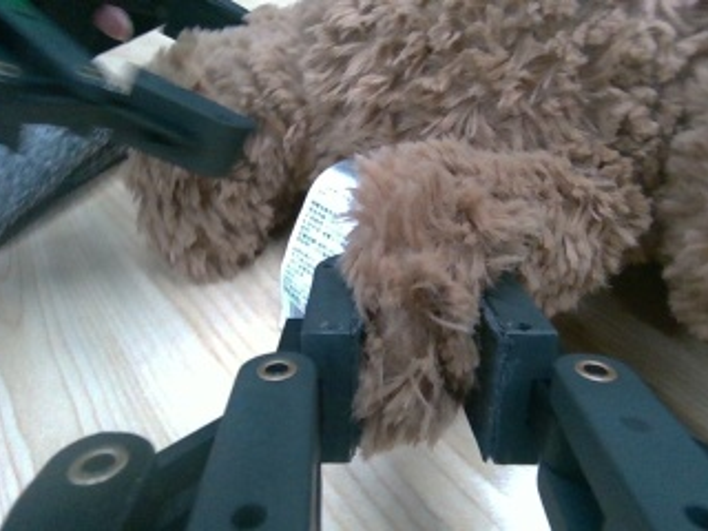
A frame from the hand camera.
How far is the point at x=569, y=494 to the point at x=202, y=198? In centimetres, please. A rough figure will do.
17 cm

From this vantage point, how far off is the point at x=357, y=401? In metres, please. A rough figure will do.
0.08 m

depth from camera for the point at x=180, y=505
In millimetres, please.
62 mm

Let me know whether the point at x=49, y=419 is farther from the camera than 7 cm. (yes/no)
yes

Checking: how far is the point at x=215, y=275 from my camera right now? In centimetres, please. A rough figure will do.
21 cm

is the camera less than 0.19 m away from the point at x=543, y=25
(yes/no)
yes

